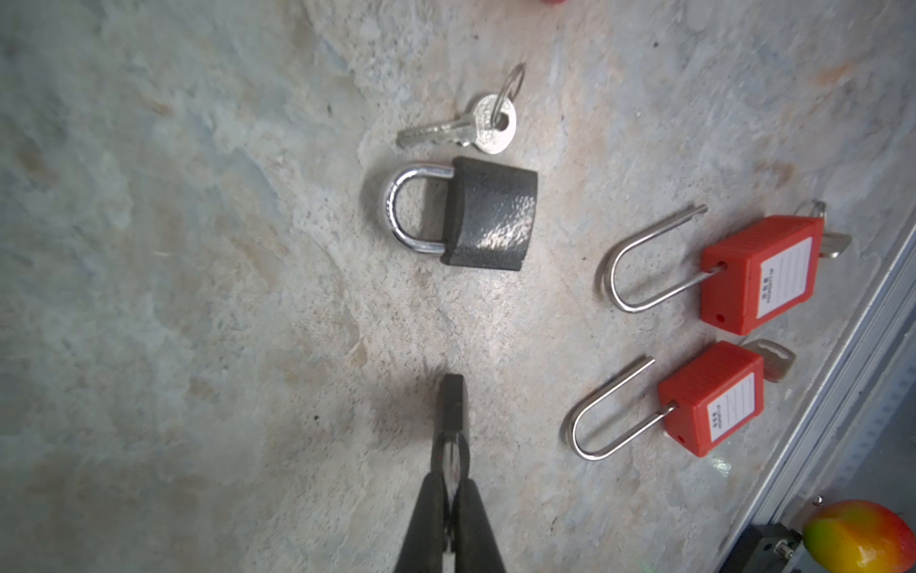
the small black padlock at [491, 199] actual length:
2.0 inches.
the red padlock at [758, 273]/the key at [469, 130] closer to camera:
The key.
